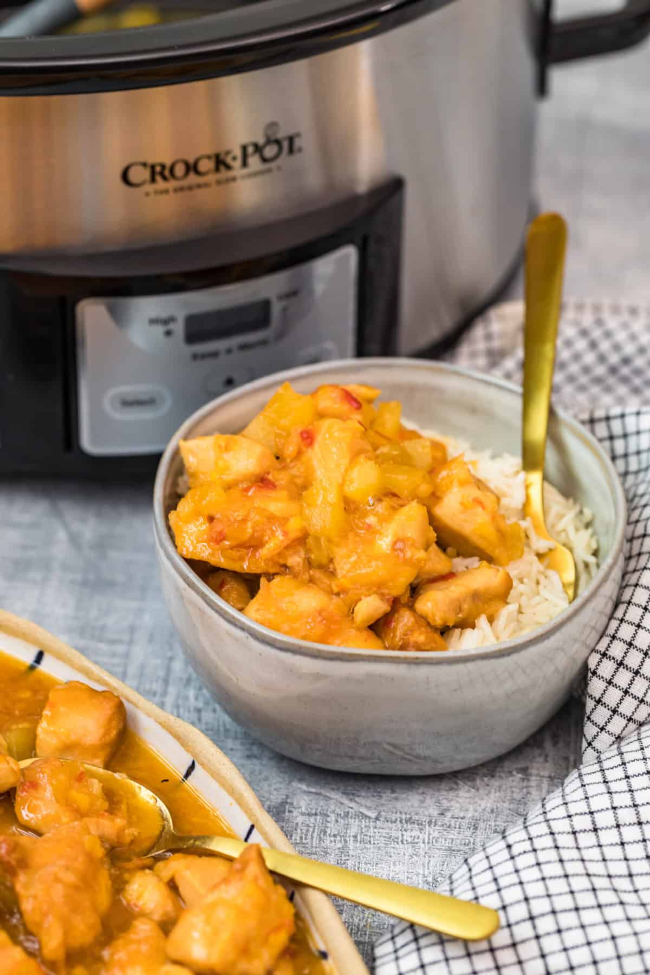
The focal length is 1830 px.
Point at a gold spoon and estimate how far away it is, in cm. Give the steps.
Location: (303, 868)
Endpoints: (19, 762), (494, 930)
Size in the image = √((494 − 19)² + (930 − 762)²) = 504 px
Real size ≈ 15.6 cm
Depth = focal length × real size / size in the image = 1830 × 15.6 / 504 = 56.6 cm
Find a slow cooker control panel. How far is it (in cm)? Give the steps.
Location: (203, 348)
Endpoints: (79, 399), (356, 286)
Size in the image = √((356 − 79)² + (399 − 286)²) = 299 px
Real size ≈ 12.1 cm
Depth = focal length × real size / size in the image = 1830 × 12.1 / 299 = 74.1 cm
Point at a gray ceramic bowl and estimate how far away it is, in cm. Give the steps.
Location: (396, 682)
Endpoints: (240, 721), (602, 453)
Size in the image = √((602 − 240)² + (721 − 453)²) = 450 px
Real size ≈ 15.6 cm
Depth = focal length × real size / size in the image = 1830 × 15.6 / 450 = 63.4 cm
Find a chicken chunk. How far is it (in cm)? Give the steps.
Location: (240, 526)
Endpoints: (169, 524), (305, 528)
Size in the image = √((305 − 169)² + (528 − 524)²) = 136 px
Real size ≈ 4.7 cm
Depth = focal length × real size / size in the image = 1830 × 4.7 / 136 = 63.2 cm
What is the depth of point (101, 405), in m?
0.74
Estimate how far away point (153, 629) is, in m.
0.73
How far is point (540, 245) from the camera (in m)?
0.71
